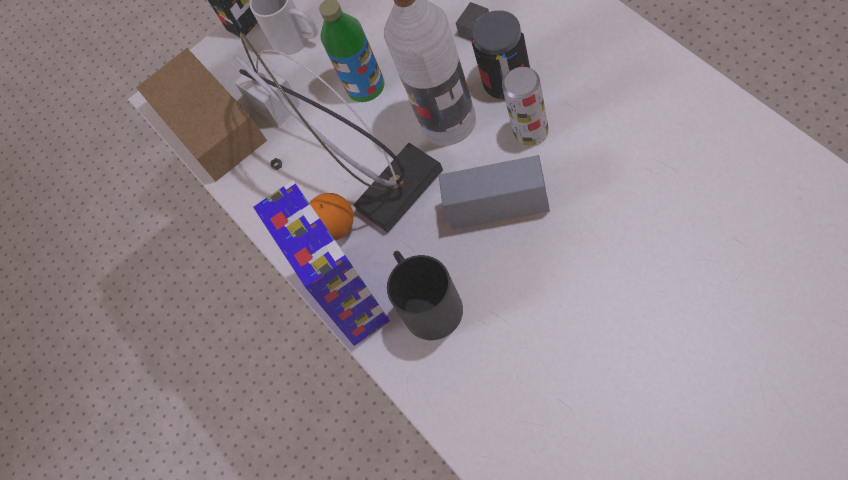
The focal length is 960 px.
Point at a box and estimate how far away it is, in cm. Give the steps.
Position in the image: (202, 114)
Opposite edges: (163, 67), (242, 160)
Apparent span = √((242 - 163)² + (160 - 67)²) = 122 px
Real span ≈ 20.6 cm
Depth = focal length · real span / apparent span = 960 · 20.6 / 122 = 162.1 cm
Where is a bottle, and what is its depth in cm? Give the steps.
Position in the image: (350, 53)
Opposite edges: (330, 59), (367, 40)
Apparent span = √((367 - 330)² + (59 - 40)²) = 42 px
Real span ≈ 6.3 cm
Depth = focal length · real span / apparent span = 960 · 6.3 / 42 = 144.0 cm
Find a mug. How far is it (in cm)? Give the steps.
Position in the image: (422, 293)
Opposite edges: (405, 259), (444, 336)
Apparent span = √((444 - 405)² + (336 - 259)²) = 86 px
Real span ≈ 11.9 cm
Depth = focal length · real span / apparent span = 960 · 11.9 / 86 = 132.8 cm
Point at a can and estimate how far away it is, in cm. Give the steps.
Position in the image: (525, 105)
Opposite edges: (508, 110), (543, 101)
Apparent span = √((543 - 508)² + (110 - 101)²) = 36 px
Real span ≈ 5.0 cm
Depth = focal length · real span / apparent span = 960 · 5.0 / 36 = 133.3 cm
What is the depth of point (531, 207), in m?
1.365
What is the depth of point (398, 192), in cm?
141.9
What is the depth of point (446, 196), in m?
1.340
